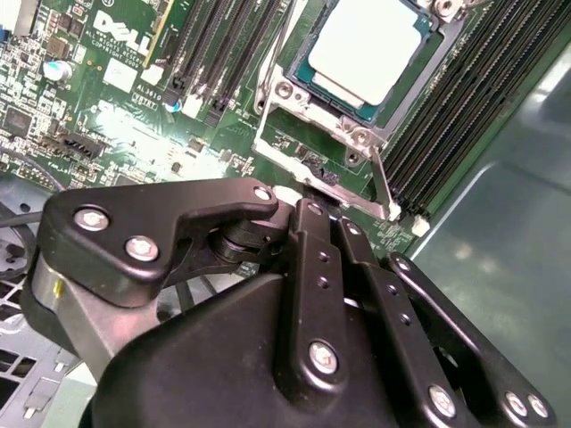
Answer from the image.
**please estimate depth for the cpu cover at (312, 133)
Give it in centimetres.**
It's roughly 18.6 cm from the lens.

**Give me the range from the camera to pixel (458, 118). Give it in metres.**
Somewhere near 0.186 m.

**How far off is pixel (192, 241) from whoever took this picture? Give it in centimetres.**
9.6 cm.

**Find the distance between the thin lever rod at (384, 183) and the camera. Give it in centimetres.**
I'd estimate 18.0 cm.

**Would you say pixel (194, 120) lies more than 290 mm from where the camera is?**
no

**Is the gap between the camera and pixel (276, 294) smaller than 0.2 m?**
yes

